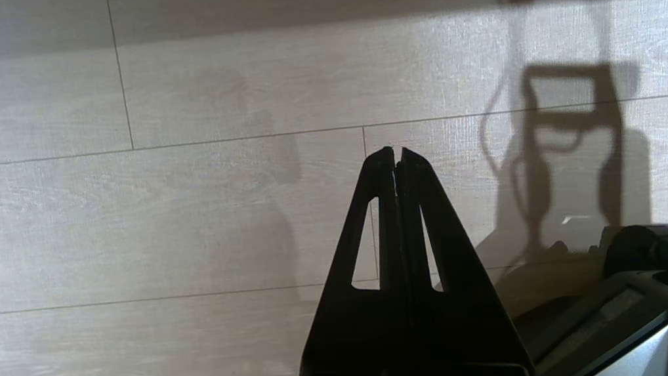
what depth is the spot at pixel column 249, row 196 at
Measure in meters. 0.547 meters
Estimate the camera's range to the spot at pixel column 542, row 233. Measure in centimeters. 52.9 centimeters
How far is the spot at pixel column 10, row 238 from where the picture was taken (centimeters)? 58.0 centimeters
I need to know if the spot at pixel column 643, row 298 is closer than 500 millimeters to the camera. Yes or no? Yes
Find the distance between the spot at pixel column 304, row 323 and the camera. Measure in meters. 0.571 meters
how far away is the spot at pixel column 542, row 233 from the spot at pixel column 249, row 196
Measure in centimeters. 37.6 centimeters
